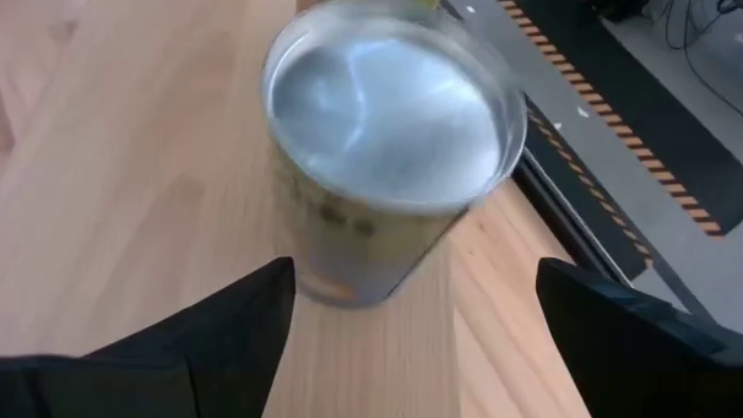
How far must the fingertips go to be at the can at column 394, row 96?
4.8 cm from the fingertips.
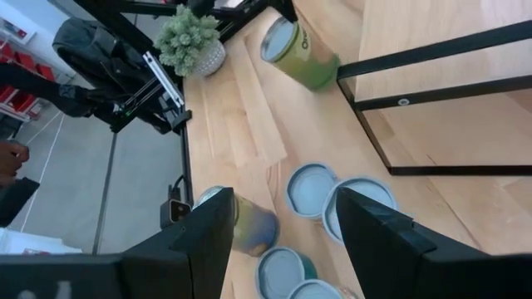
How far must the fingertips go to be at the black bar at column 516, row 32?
13.8 cm from the fingertips.
